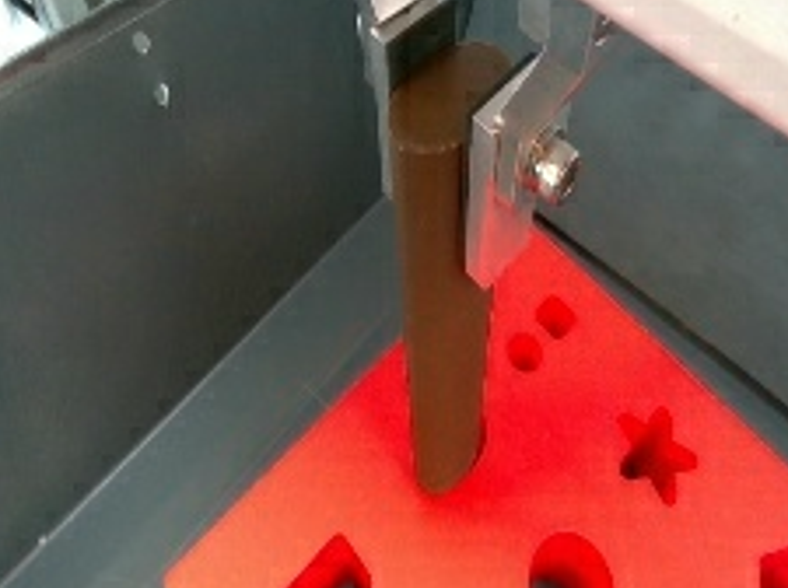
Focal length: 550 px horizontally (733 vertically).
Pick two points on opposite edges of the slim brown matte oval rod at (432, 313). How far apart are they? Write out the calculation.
Actual span ~ 14.1 cm
Opposite edges: (421, 484), (450, 50)
Span in pixels = sqrt((450 - 421)**2 + (484 - 50)**2) = 435 px
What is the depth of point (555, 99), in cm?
10.9
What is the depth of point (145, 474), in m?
0.290
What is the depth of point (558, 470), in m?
0.247
